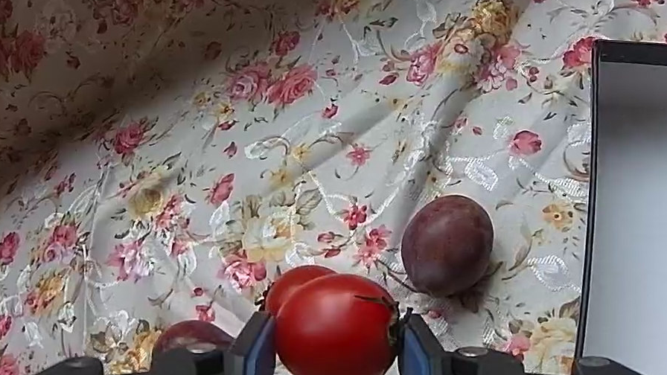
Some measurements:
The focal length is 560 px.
Relative position in the image: is the dark purple plum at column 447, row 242 right or left of the red tomato at column 335, row 332?
right
width of the dark purple plum more than 2 centimetres? Yes or no?
yes
in the photo, does the dark purple plum have to go down or up to get to the red tomato at column 335, row 332?
down
Depth from the camera, the dark purple plum as reference: is the red tomato at column 335, row 332 farther or closer?
closer
